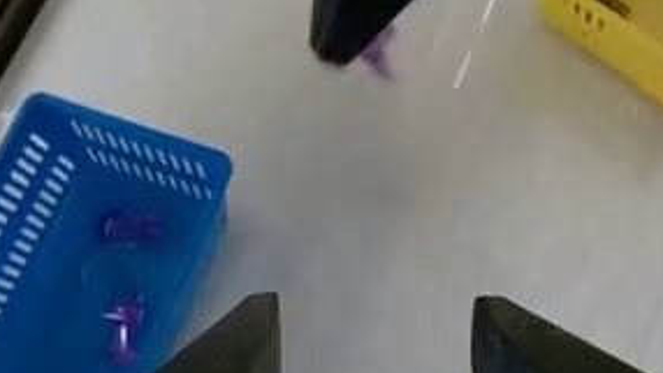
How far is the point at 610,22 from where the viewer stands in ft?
1.144

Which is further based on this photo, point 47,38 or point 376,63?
point 47,38

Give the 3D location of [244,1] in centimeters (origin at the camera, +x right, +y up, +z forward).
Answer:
(-5.1, 10.7, 43.5)

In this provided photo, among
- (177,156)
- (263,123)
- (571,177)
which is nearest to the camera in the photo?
(177,156)

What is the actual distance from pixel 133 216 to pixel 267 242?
0.073 meters

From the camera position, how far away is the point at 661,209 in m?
0.371

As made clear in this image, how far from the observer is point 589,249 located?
367 millimetres

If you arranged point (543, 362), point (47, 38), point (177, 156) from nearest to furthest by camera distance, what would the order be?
point (543, 362) < point (177, 156) < point (47, 38)

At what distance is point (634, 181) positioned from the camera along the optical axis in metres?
0.377

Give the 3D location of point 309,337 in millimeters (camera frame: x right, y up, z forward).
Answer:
(-11, -74, 367)

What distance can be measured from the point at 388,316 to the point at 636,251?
0.124 m

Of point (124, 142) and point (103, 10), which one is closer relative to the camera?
point (124, 142)

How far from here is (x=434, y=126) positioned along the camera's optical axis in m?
0.397

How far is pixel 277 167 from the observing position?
15.68 inches

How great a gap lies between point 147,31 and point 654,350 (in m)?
0.318

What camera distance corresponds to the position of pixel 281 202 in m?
0.391

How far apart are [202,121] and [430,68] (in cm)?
12.7

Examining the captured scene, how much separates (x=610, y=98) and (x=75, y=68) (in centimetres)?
29.7

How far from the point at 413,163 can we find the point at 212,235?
112 mm

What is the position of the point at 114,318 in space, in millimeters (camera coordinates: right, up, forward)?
(-110, -67, 376)

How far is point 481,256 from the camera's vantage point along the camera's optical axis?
14.64 inches

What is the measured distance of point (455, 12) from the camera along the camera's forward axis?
1.375 ft
